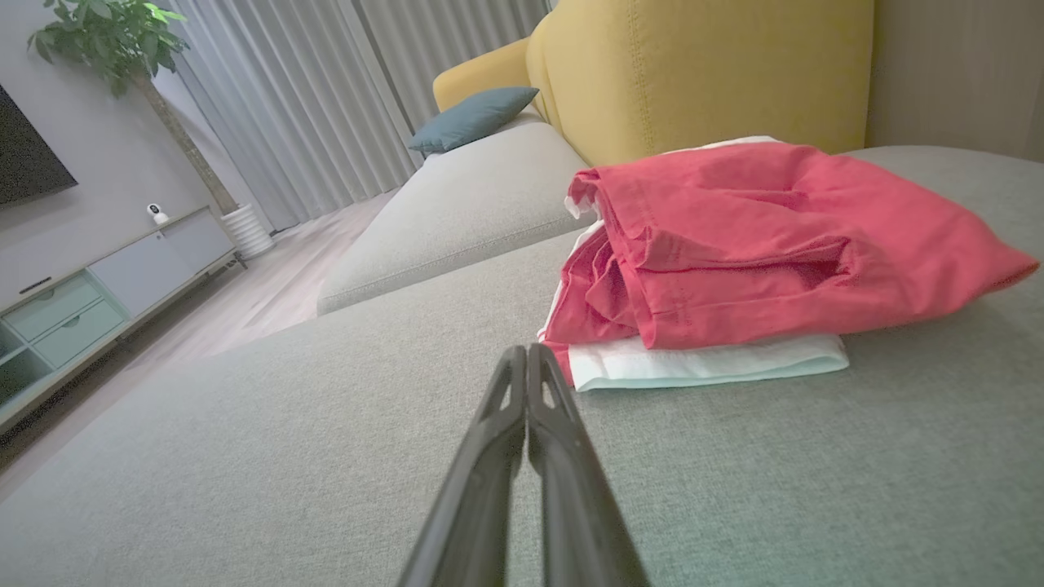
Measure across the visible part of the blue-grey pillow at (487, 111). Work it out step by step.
True size ≈ 61.1 cm
Opposite edges: (411, 150), (535, 88)
Size in the image = √((535 − 411)² + (150 − 88)²) = 139 px
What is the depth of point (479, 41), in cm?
317.8
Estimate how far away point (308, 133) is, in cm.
348.0
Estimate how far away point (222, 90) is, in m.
3.275
